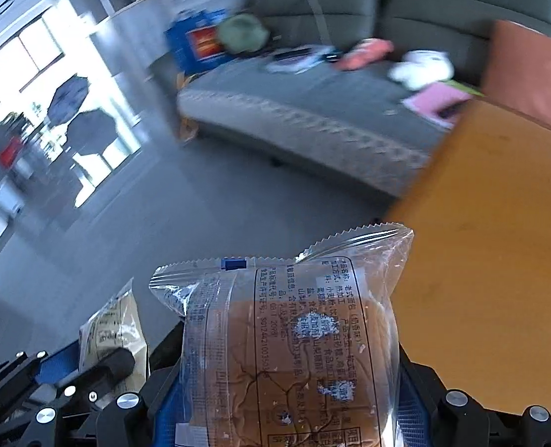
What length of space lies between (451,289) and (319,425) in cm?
19.9

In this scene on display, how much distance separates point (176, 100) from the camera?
4.951 ft

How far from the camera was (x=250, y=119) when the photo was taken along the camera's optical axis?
1.074 m

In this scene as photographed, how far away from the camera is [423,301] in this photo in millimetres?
217

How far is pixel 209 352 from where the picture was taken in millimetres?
82

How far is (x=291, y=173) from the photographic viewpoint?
1366 millimetres

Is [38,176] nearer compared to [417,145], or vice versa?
[417,145]

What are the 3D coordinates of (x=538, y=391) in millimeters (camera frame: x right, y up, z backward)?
(201, -120, -139)

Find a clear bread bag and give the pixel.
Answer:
(293, 375)

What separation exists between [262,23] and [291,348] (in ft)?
5.184

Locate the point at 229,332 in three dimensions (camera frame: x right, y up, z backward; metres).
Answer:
(-0.014, -0.032, -0.084)

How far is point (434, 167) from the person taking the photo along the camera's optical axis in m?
0.299

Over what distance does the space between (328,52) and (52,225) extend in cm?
222.1

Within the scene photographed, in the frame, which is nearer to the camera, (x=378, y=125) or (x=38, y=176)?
(x=378, y=125)

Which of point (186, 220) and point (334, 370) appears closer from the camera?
point (334, 370)

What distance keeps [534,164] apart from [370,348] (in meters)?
0.359

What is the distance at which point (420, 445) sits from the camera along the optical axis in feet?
0.188

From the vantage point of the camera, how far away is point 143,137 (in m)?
2.182
